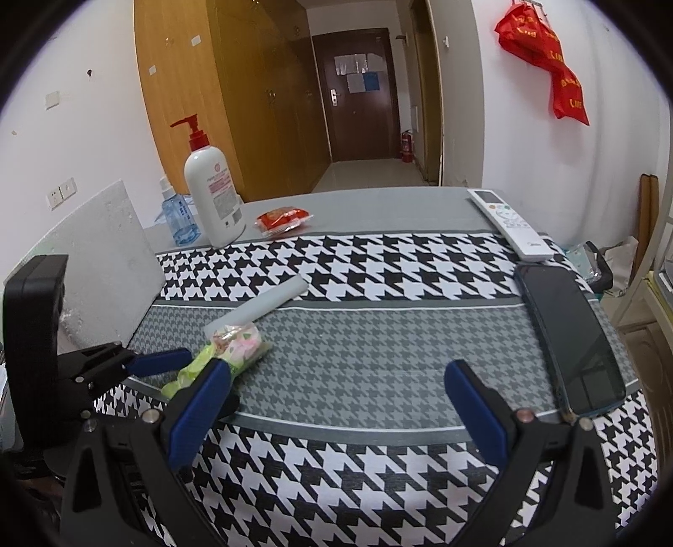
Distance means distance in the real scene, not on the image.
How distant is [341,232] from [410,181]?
2611 millimetres

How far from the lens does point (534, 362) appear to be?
5.79 inches

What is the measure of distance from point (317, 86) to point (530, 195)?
10.175 feet

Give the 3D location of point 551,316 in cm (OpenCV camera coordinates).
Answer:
(18.1, 2.5, 16.2)

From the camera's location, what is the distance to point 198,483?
0.12 meters

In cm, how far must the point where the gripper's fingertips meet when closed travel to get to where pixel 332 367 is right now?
5.5

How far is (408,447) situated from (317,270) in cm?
19.3

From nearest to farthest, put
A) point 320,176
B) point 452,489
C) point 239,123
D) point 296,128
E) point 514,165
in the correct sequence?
point 452,489 < point 514,165 < point 239,123 < point 296,128 < point 320,176

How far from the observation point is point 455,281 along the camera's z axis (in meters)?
0.23

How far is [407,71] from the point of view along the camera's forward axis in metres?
2.36

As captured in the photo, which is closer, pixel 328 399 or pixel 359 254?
pixel 328 399

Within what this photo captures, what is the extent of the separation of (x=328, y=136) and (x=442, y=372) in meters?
3.83

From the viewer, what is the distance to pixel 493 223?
0.29m

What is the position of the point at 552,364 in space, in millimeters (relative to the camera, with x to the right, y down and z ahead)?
(158, 57, 132)

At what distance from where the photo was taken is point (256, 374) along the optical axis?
0.600ft

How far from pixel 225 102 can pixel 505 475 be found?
1569mm

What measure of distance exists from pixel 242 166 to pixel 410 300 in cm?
142.6

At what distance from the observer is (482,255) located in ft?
0.83

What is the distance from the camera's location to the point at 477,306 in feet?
0.66

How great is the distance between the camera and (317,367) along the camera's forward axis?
0.596 feet

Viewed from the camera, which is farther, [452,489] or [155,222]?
[155,222]

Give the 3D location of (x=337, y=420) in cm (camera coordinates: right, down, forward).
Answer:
(0.0, 8.5, 14.8)

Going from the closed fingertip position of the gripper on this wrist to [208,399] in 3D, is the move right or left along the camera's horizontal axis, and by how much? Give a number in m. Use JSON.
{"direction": "left", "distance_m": 0.051}

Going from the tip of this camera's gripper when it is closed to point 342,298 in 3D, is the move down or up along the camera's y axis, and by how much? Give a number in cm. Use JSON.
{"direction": "up", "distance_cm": 2.6}

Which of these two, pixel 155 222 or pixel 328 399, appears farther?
pixel 155 222

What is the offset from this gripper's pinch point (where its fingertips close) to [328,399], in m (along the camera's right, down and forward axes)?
(-0.007, 0.039, 0.032)

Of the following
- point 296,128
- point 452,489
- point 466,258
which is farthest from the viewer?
point 296,128
